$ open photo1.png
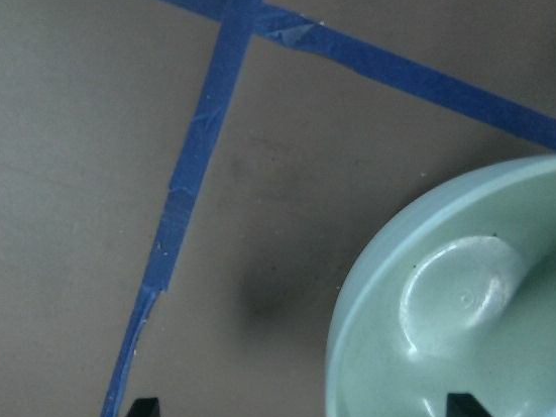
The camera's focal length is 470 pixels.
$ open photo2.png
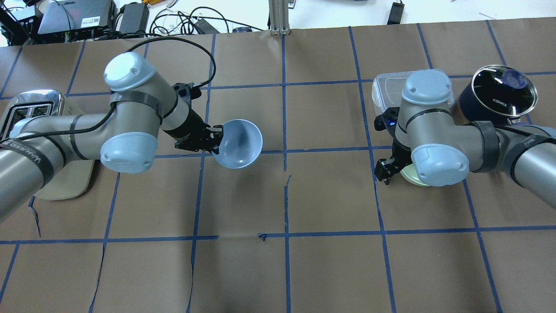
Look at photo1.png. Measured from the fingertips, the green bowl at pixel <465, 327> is 7.8 cm away.
